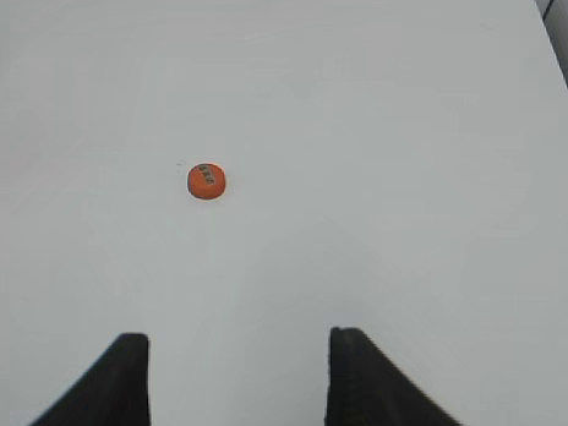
Give the depth of the small round orange screw cap relative to the camera. I need it in cm. Roughly is fine.
46 centimetres.
the small round orange screw cap how wide
I need it in cm. Roughly is fine.
3 centimetres.
